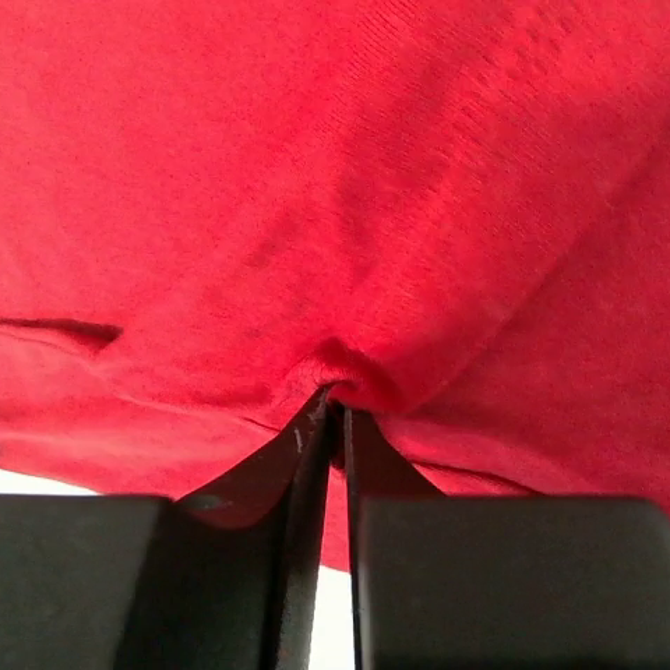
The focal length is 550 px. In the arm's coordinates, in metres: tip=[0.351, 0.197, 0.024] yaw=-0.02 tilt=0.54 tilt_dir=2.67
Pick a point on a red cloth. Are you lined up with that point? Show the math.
Red cloth: pixel (501, 217)
Going straight down, the gripper lands at: (338, 401)
Offset right in the picture ≈ 0.035 m
Offset up in the picture ≈ 0.060 m
Picture right, in the arm's axes = (cos(yaw), sin(yaw)) = (cos(-0.02), sin(-0.02)) = (1.000, -0.020)
Picture up, in the arm's axes = (-sin(yaw), cos(yaw)) = (0.020, 1.000)
Move = offset right * picture right + offset up * picture up = 0.035 * (1.000, -0.020) + 0.060 * (0.020, 1.000) = (0.036, 0.059) m
New position = tip + move = (0.351, 0.197) + (0.036, 0.059) = (0.387, 0.256) m
Distance to move = sqrt(0.036^2 + 0.059^2) = 0.069 m
Lined up (within 0.02 m)? 0.069 >= 0.02, so no
